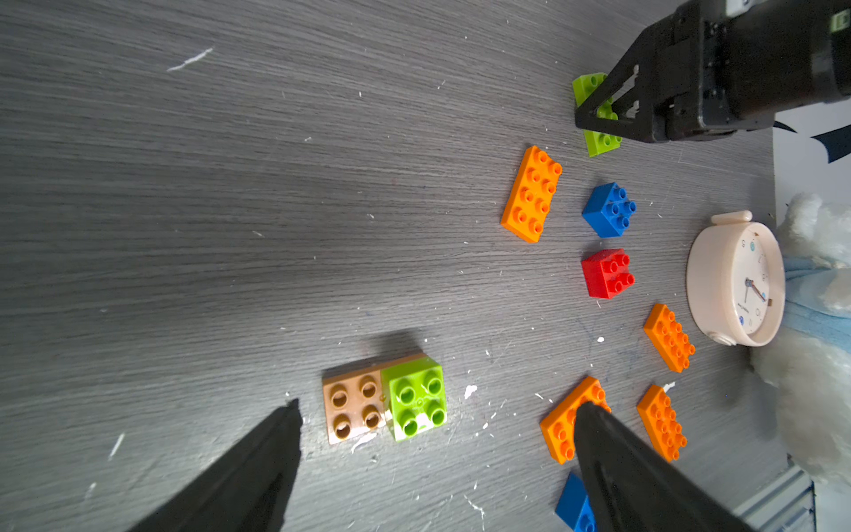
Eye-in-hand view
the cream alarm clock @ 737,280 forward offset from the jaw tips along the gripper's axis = 20.4 centimeters
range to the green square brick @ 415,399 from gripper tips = 7.2 centimeters
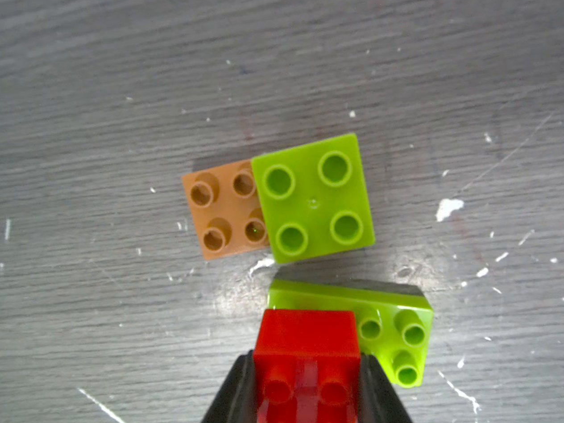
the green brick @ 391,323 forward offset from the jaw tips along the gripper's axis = 1.7 centimeters
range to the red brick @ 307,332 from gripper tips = 1.2 centimeters
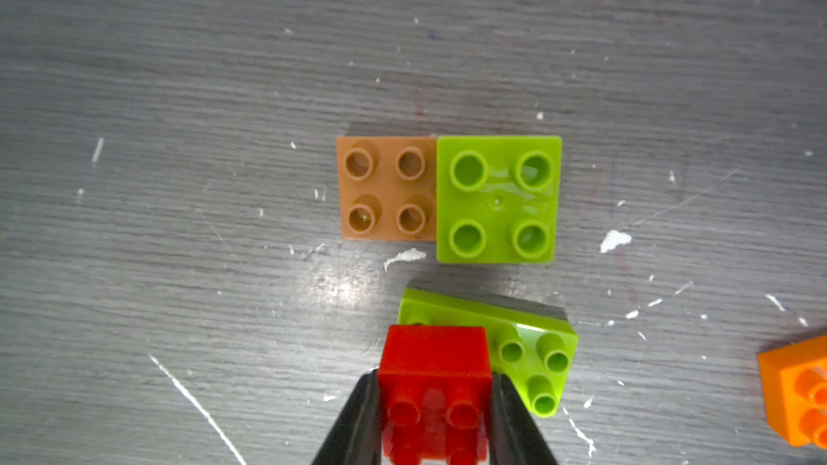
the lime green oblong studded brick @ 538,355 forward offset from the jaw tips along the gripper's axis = 1.5 centimeters
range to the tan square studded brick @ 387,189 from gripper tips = 5.9 centimeters
